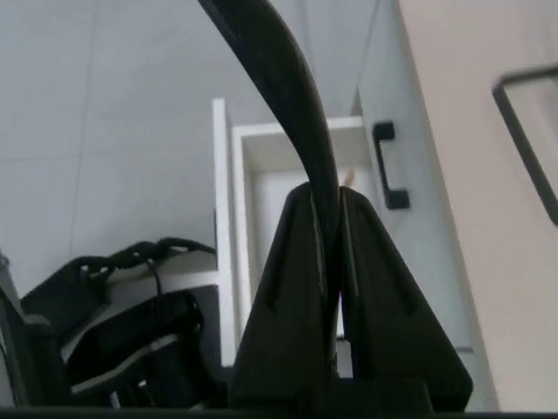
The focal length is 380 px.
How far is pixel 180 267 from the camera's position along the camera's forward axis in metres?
0.86

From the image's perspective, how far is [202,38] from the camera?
4.222ft

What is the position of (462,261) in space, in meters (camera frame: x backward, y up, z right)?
(-0.246, -0.034, 0.122)

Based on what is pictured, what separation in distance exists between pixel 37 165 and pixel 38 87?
29.3 cm

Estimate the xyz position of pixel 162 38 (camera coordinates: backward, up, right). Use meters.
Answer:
(-1.314, 0.584, -0.397)

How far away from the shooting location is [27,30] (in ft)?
4.62

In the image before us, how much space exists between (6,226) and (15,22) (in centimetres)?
78.1

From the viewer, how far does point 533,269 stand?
245mm

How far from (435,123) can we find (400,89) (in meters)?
0.07

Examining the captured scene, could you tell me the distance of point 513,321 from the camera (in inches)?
9.21

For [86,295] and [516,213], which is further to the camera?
[86,295]

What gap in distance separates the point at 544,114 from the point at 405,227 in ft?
0.51

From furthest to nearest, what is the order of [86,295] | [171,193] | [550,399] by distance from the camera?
[171,193]
[86,295]
[550,399]

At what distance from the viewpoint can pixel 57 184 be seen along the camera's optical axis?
1212 mm

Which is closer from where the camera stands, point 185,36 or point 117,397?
point 117,397

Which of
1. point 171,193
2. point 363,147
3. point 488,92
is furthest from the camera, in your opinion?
point 171,193

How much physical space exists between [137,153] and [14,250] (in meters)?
0.46

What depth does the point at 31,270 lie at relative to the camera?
114.0 centimetres

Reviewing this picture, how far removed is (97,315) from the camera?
2.689ft

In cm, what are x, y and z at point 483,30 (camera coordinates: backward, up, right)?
(-31.0, 15.1, 17.3)

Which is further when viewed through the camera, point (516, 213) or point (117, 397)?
point (117, 397)

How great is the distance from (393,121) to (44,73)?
139.6 centimetres

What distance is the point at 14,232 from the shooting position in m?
1.18
